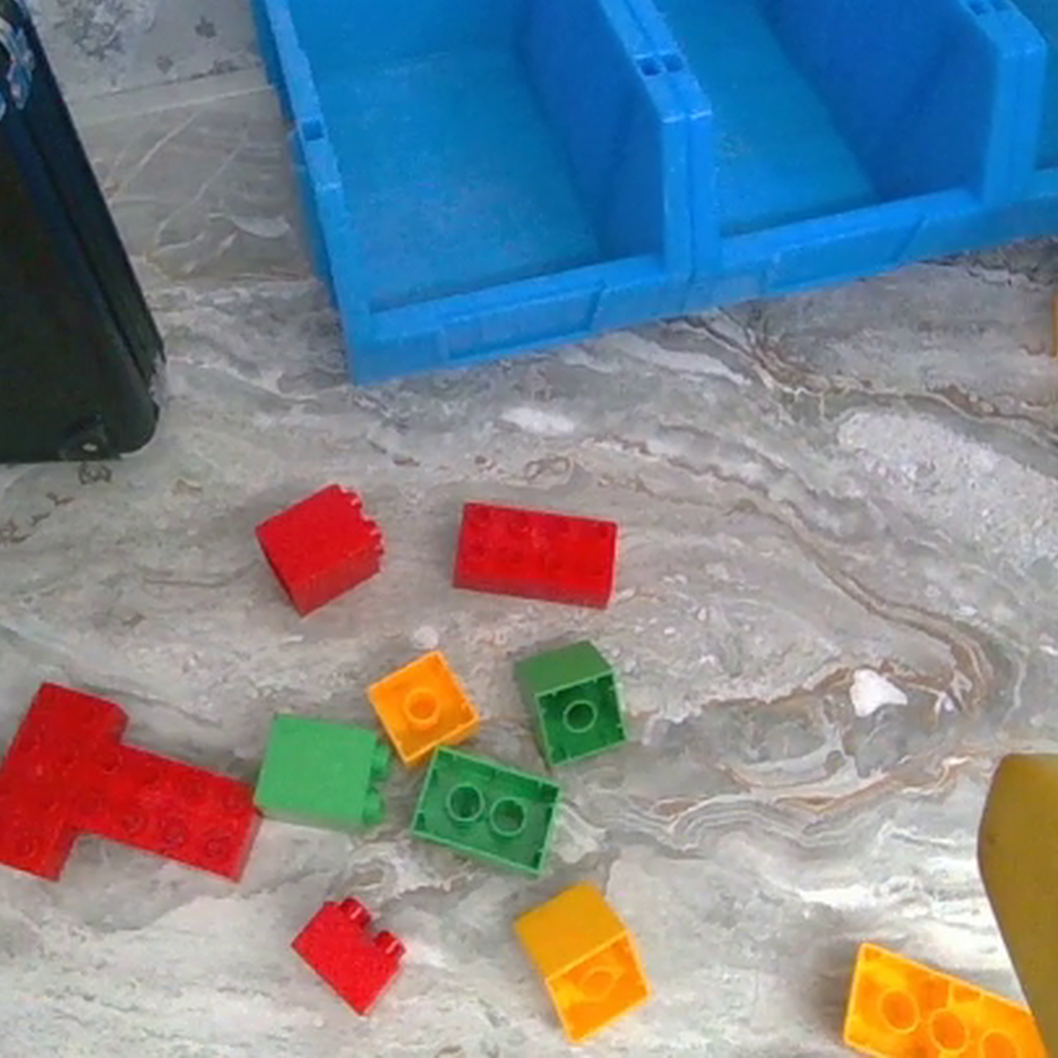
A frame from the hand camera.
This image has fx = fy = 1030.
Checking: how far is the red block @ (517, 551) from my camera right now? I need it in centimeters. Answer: 41.3 cm.
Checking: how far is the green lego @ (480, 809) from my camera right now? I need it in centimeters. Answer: 36.3 cm.
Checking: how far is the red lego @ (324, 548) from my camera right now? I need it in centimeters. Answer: 40.3 cm.
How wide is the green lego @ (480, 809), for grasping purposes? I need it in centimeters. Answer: 3.4 cm.
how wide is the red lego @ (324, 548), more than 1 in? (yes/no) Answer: Yes.
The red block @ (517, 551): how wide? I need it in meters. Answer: 0.035 m.
